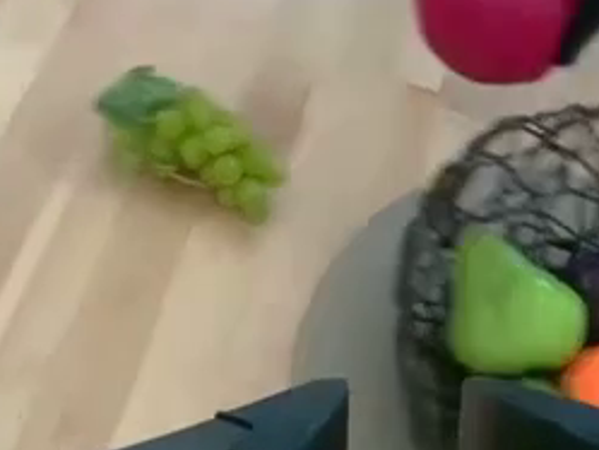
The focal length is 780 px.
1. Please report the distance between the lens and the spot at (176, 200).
52.5 centimeters.
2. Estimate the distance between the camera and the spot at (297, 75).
60.5 centimeters.
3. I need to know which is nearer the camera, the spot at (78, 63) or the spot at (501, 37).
The spot at (501, 37).
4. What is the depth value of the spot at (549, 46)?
28.4 centimeters.
